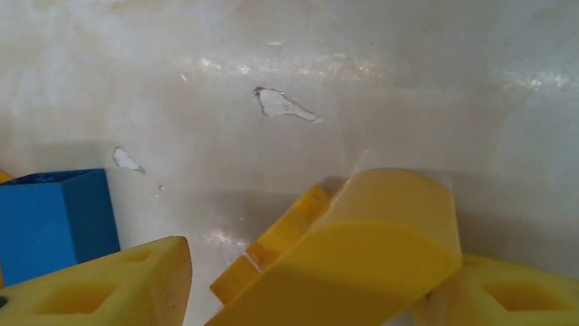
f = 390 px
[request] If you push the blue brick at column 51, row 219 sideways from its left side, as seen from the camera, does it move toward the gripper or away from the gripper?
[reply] toward the gripper
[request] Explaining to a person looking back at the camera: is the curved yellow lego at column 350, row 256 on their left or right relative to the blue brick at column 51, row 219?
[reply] left
